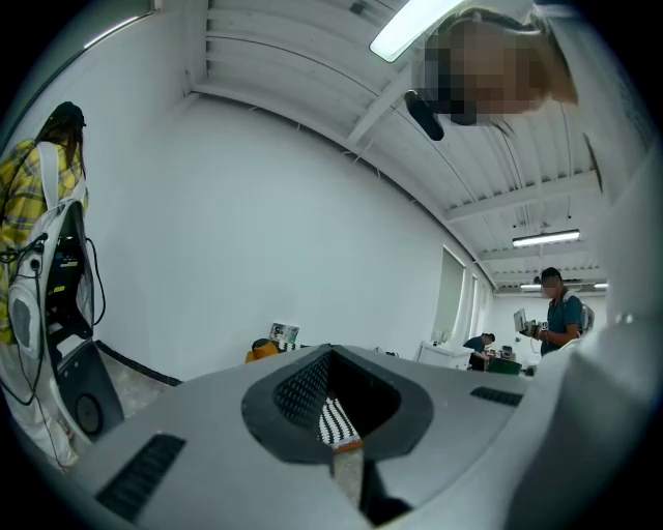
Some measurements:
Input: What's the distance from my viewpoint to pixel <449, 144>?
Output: Roughly 1.161 metres
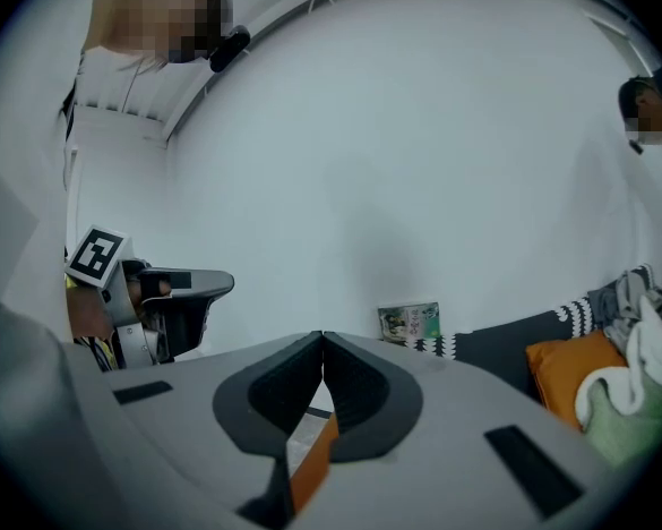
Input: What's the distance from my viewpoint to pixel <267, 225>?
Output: Roughly 0.786 metres
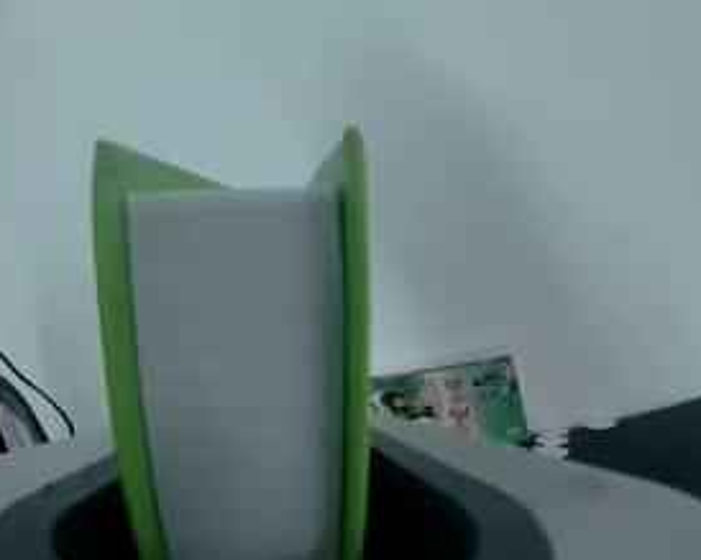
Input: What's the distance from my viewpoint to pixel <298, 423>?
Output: Roughly 0.074 metres
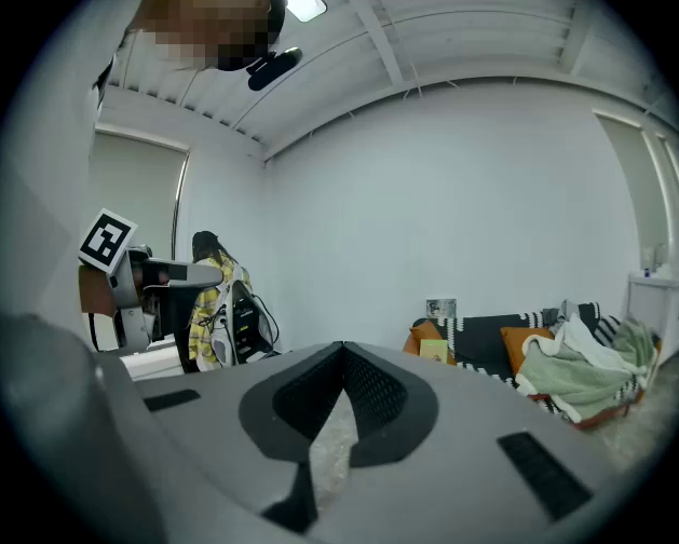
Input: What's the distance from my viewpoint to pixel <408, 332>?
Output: Roughly 1.197 metres
